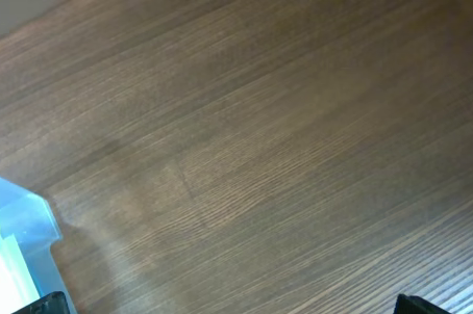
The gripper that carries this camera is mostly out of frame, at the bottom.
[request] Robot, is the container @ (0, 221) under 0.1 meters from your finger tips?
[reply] No.
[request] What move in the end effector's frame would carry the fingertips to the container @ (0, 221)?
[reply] 0.205 meters to the left / 0.075 meters down / 0.174 meters forward.
